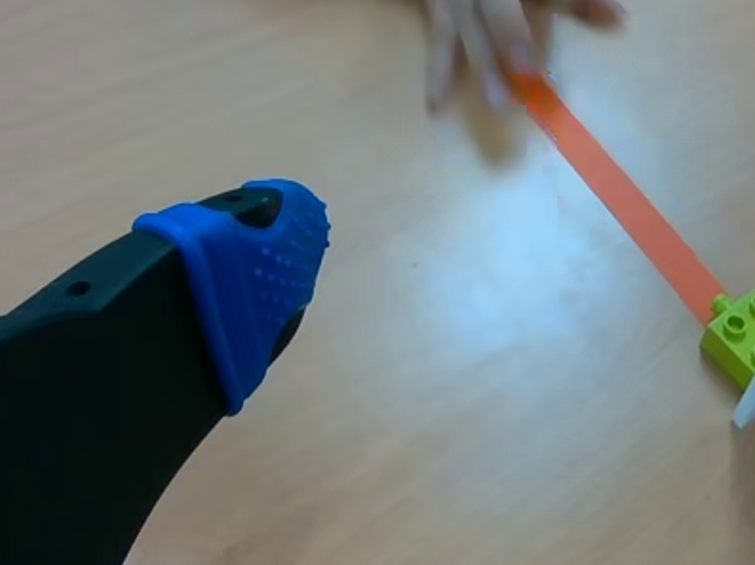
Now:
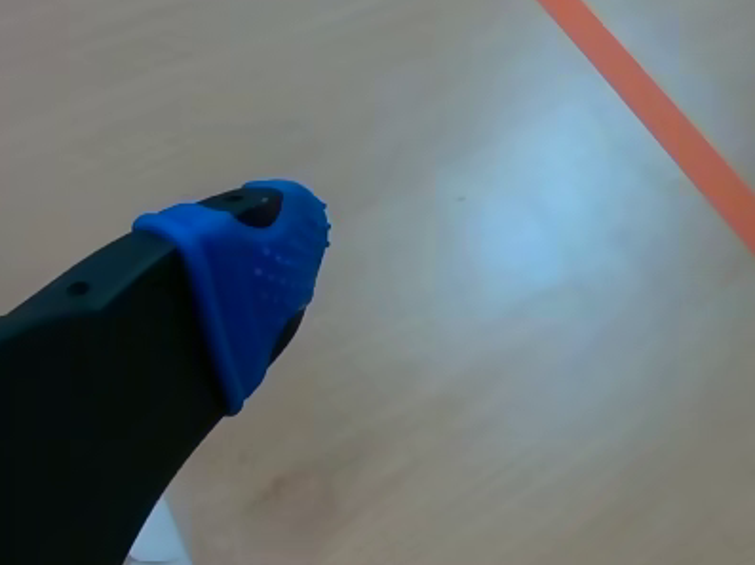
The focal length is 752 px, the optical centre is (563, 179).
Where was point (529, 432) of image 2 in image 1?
[476, 495]
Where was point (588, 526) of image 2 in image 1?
out of view
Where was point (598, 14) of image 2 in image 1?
[548, 82]
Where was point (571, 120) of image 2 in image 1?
[521, 187]
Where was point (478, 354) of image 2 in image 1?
[428, 419]
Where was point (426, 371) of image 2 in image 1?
[378, 437]
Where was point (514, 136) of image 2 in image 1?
[466, 203]
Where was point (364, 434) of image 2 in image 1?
[316, 501]
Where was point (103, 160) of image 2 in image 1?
[66, 234]
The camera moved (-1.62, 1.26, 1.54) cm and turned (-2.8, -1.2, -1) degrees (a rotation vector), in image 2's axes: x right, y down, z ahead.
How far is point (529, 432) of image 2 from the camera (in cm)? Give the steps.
Same point in image 1: (476, 495)
Lens distortion: small
Corrected for the turn = (476, 495) rotated by (2.8, 1.2, 1) degrees = (488, 451)
Disparity in x = 488 − 529 = -41 px
Pixels from centre = 488 − 563 = -75 px
Depth = (focal length × move right − pixels from centre × move ahead) ÷ disparity = (752 × (-1.62) − (-75) × 1.54) ÷ (-41) = (-1218.24 − (-115.5)) ÷ (-41) = -1102.74 ÷ (-41) = 26.9 cm
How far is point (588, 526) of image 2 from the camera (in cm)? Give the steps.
Same point in image 1: out of view, so can't triangulate
Depth ≈ 25.5 cm
